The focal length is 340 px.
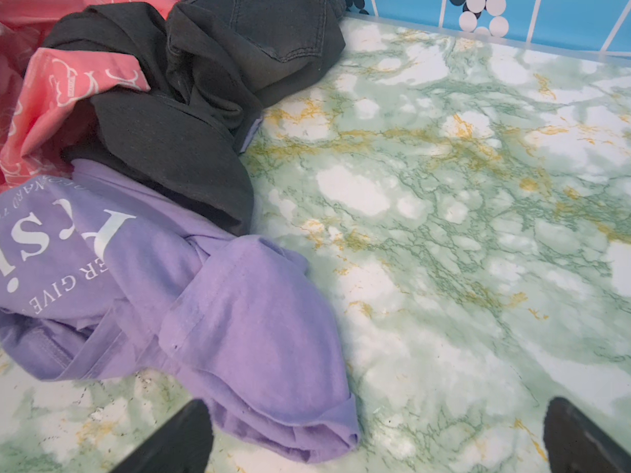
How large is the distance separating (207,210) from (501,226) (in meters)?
0.256

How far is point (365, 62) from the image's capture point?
420 mm

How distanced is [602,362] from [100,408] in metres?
0.373

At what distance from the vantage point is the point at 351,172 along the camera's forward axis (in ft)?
1.126

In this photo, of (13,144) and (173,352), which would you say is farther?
(13,144)

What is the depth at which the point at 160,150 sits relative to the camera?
32.4 centimetres

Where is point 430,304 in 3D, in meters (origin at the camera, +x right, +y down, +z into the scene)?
(0.091, 0.050, 0.258)

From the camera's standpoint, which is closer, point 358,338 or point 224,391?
point 224,391

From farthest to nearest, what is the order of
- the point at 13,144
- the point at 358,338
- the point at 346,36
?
the point at 346,36 → the point at 13,144 → the point at 358,338

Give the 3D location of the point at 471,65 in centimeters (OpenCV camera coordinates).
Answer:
(18.0, -18.5, 36.3)

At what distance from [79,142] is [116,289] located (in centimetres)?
16.0

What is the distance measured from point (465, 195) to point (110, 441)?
1.098ft

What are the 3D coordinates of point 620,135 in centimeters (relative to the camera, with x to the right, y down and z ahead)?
(27.7, -8.6, 26.8)

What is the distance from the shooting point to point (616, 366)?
19.9cm

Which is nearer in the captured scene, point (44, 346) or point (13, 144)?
point (44, 346)

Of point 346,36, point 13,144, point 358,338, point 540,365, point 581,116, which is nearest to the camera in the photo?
point 540,365

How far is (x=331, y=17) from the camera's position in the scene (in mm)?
426

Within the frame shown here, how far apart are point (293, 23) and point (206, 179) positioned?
220mm

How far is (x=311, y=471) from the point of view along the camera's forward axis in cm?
23.8

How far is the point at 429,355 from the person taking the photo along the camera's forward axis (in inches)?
9.54

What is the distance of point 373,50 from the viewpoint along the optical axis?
0.425m

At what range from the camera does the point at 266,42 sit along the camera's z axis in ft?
1.299

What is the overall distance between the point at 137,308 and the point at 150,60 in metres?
0.236
